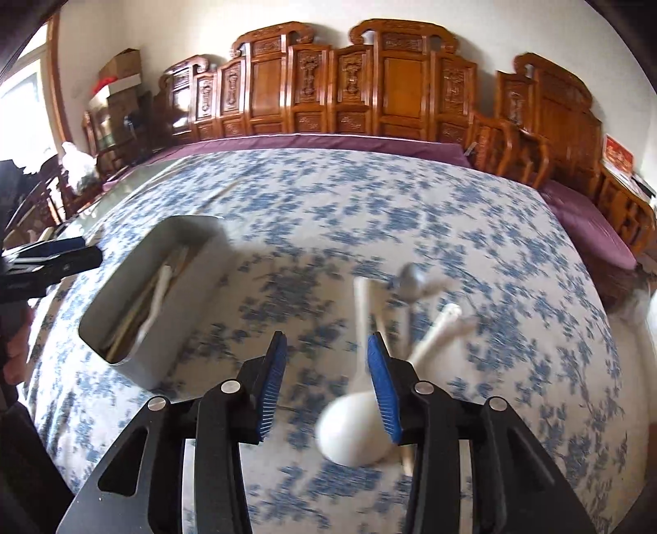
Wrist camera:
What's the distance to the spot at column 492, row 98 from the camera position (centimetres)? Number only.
76.8
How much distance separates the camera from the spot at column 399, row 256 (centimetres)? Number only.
29.2
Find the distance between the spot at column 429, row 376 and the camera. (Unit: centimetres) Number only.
18.9
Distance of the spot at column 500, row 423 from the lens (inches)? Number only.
2.1
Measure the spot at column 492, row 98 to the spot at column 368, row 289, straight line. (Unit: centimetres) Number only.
123.6
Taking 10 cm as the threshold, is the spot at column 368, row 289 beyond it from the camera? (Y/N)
Y
